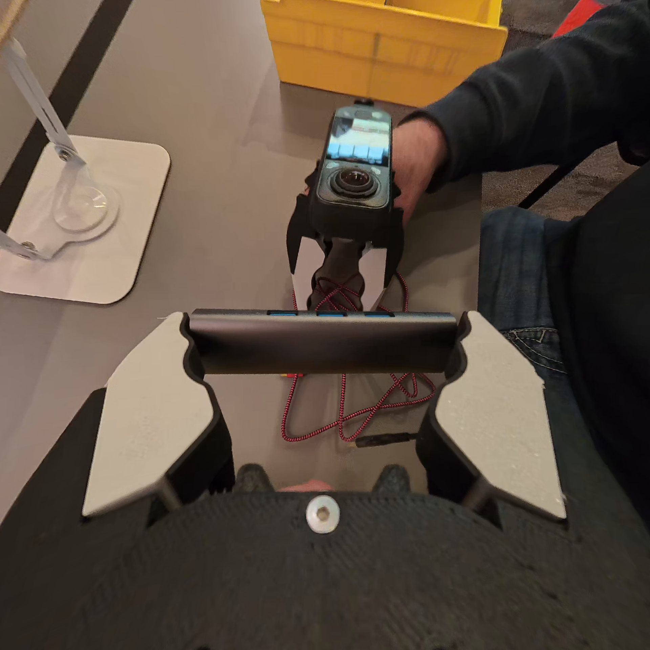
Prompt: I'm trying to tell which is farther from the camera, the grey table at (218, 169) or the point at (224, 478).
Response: the grey table at (218, 169)

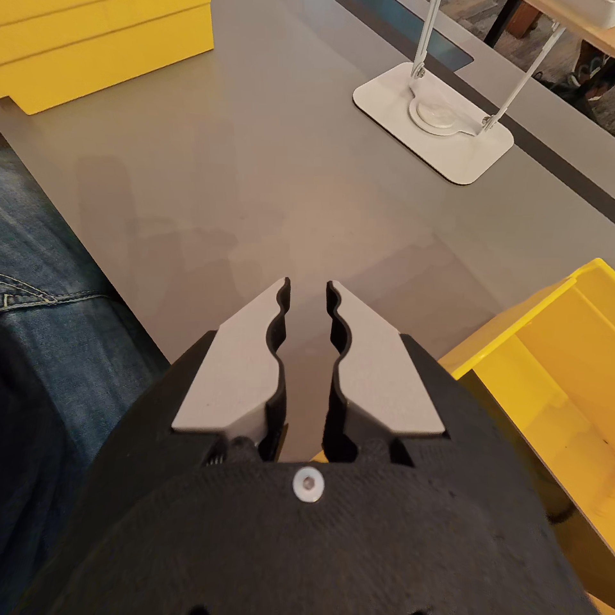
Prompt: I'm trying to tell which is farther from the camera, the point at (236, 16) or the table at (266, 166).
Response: the point at (236, 16)

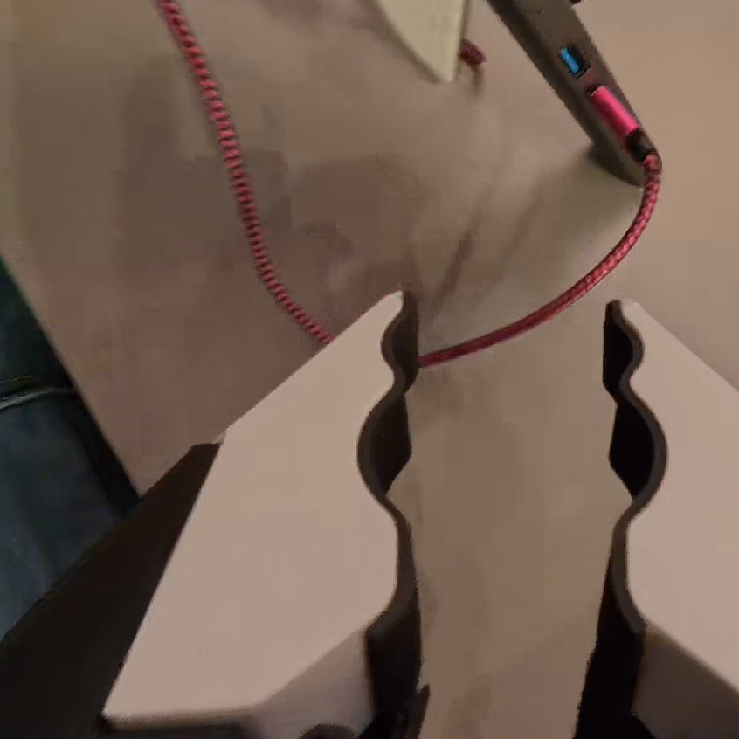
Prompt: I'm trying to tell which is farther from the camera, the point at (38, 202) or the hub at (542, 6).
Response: the point at (38, 202)

